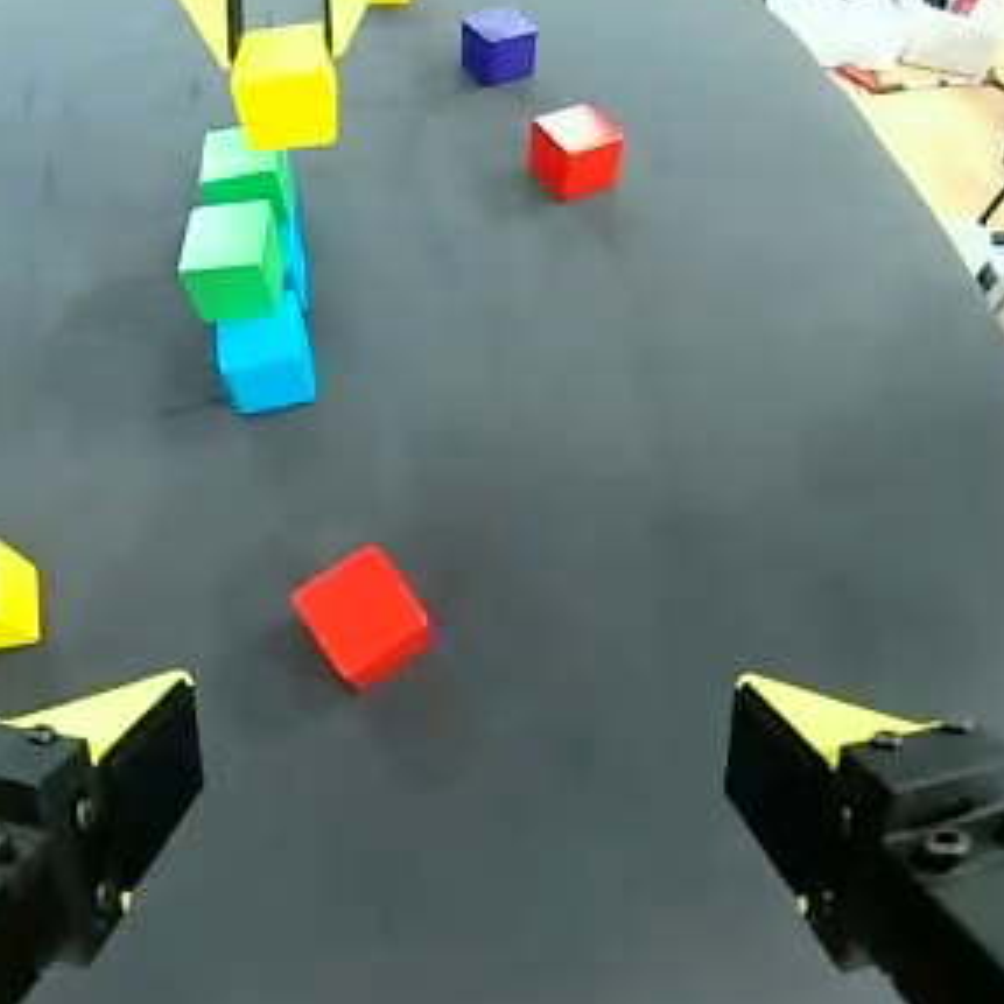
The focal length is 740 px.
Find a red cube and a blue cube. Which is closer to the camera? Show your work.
Red cube: pixel (362, 610), depth: about 20.5 cm
Blue cube: pixel (267, 365), depth: about 24.8 cm
Compare the depths: 20.5 < 24.8
Answer: red cube
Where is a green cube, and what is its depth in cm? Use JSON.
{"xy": [229, 260], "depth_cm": 23.0}
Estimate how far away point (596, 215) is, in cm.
32.1
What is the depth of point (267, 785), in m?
0.206
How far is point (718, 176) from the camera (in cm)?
33.7
